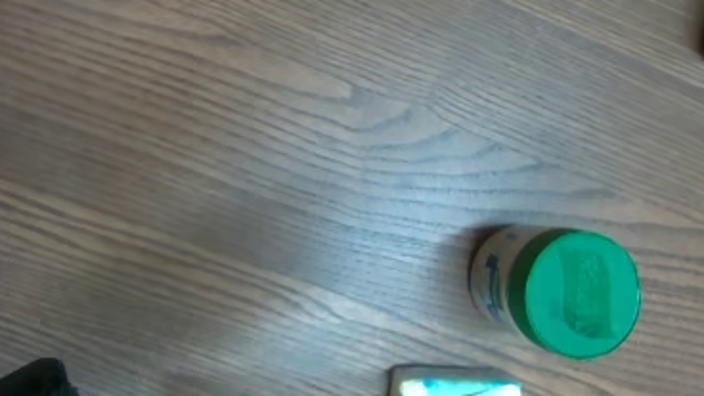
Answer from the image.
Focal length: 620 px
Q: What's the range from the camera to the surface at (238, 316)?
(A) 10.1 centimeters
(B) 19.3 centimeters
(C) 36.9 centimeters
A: C
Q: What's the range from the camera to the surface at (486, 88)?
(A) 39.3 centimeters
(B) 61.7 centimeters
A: A
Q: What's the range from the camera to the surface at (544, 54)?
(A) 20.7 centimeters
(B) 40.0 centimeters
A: B
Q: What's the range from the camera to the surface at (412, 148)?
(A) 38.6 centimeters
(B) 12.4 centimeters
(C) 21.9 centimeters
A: A
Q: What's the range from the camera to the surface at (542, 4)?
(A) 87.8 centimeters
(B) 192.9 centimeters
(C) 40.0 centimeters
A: C
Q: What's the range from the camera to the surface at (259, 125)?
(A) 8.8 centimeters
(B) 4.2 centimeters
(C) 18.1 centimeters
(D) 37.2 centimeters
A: D
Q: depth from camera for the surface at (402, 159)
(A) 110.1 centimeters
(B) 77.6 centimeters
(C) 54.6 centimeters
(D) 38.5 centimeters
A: D
